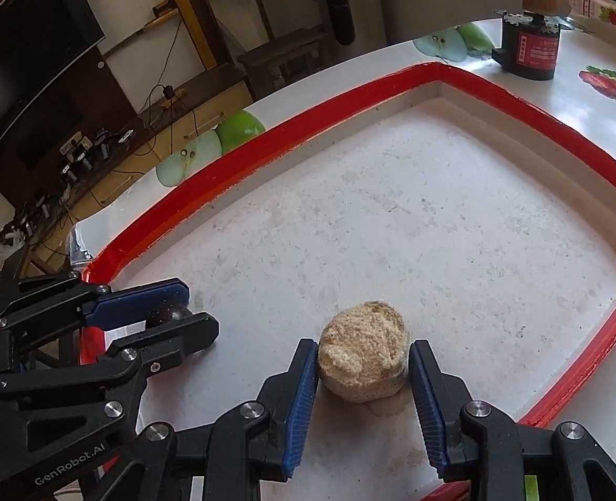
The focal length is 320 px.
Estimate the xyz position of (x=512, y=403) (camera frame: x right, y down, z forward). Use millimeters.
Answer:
(79, 61, 99)

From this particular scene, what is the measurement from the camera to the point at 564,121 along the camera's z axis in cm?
17.8

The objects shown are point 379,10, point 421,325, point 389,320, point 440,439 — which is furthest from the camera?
point 379,10

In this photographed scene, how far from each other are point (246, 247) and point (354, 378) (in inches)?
4.24

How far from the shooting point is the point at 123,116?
162.3 cm

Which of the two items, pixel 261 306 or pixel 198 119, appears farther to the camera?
pixel 198 119

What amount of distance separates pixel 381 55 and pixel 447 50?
0.237 feet

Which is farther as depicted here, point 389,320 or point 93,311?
point 93,311

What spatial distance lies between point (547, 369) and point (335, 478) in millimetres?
99

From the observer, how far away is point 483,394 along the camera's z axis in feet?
0.345

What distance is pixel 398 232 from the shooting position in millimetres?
161

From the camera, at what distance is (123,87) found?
1.533 meters

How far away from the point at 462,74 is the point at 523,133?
0.205 feet

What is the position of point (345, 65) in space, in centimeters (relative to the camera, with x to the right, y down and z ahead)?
(2.6, -16.0, 24.7)

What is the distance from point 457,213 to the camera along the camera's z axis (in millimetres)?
156

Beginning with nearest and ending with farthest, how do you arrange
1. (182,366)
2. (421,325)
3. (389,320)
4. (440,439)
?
(440,439), (389,320), (421,325), (182,366)

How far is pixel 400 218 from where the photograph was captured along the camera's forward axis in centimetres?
16.5

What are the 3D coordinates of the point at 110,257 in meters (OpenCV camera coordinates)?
(-0.136, 0.003, 0.191)

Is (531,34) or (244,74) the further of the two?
(244,74)

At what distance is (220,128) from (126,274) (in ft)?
0.432

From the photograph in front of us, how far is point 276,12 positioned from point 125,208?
186.4cm

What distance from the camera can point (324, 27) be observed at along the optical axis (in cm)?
162.3

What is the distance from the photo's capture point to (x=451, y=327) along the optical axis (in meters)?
0.125
